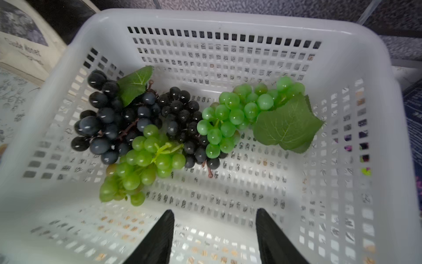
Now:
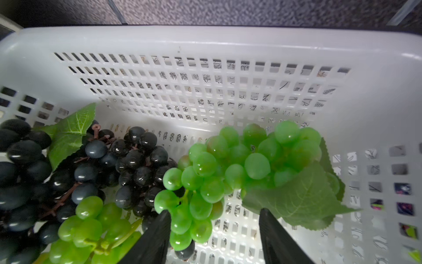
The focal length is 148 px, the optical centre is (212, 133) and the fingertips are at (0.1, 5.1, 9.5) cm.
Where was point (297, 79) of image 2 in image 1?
[291, 49]
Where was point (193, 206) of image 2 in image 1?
[223, 128]
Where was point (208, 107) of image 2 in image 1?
[229, 74]
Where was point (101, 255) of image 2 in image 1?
[163, 155]
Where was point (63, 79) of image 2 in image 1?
[125, 48]
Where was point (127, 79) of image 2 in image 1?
[175, 49]
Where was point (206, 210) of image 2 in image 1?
[231, 131]
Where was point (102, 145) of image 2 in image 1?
[154, 96]
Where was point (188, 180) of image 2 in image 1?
[220, 111]
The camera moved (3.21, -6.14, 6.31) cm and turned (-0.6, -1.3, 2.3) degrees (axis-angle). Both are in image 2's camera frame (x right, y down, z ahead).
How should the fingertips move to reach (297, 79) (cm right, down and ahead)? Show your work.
In image 1: (291, 49)
Lens distortion: small, but non-square pixels can throw off triangulation
Estimated depth ≈ 11.5 cm
Right of the camera ≈ 6.6 cm
Down from the camera ≈ -3.9 cm
Offset = (right, down, depth) - fingertips = (6.6, -3.9, 11.5) - (0.1, 5.1, 9.5) = (6.5, -9.0, 2.0) cm
Between the fingers? no
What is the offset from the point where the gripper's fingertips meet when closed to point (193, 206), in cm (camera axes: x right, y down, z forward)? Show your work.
In image 1: (223, 128)
Lens distortion: small
With the camera's turn undone = (223, 128) rotated by (0.6, 1.3, -2.3) degrees = (226, 126)
Disparity in y = 126 - 206 = -80 px
Pixels from centre = 126 - 133 = -7 px
Depth = (focal length * move down - pixels from centre * move ahead) / disparity = (148 * (-6.14) - (-7) * 6.31) / (-80) = (-908.72 - (-44.17)) / (-80) = -864.55 / (-80) = 10.8 cm
Right of the camera ≈ -1.4 cm
Down from the camera ≈ 5.0 cm
Offset = (right, down, depth) - fingertips = (-1.4, 5.0, 10.8) - (0.1, 5.1, 9.5) = (-1.5, -0.1, 1.3) cm
Between the fingers? maybe
